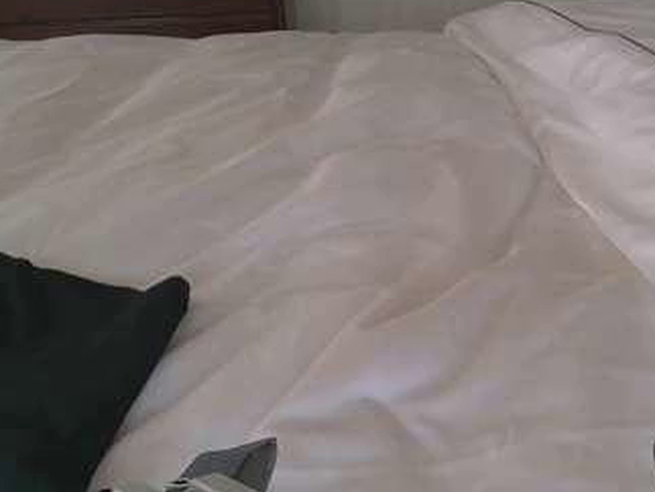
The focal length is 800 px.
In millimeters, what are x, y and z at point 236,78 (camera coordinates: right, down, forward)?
(-127, -243, 1190)

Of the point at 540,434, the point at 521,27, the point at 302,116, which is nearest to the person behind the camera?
the point at 540,434

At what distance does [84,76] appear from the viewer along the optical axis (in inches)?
48.66

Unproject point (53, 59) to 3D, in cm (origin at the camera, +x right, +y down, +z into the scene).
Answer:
(-43.5, -29.9, 135.7)

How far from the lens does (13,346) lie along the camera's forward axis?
530 millimetres

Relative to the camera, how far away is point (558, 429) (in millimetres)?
387

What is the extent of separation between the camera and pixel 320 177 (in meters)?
0.760

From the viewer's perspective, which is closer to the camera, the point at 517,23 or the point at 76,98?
the point at 76,98

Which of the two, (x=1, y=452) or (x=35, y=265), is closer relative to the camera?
(x=1, y=452)

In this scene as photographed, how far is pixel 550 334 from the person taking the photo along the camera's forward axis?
1.509ft

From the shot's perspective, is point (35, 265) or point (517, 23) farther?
point (517, 23)

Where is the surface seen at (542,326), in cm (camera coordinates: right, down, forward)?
(13.0, 4.9, 46.9)

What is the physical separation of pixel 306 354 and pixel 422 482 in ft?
0.433

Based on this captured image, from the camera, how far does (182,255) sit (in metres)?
0.646

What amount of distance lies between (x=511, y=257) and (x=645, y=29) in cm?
51.2

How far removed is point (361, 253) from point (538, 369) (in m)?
0.209

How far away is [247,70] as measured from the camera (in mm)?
1248

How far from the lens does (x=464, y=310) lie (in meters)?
0.486

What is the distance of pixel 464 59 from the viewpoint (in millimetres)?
1269

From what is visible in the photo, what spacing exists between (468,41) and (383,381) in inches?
42.96

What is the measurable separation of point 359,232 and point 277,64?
702mm

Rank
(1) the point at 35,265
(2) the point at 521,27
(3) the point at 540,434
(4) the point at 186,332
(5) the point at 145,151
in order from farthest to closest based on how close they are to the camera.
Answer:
(2) the point at 521,27 → (5) the point at 145,151 → (1) the point at 35,265 → (4) the point at 186,332 → (3) the point at 540,434

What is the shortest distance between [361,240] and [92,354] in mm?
223
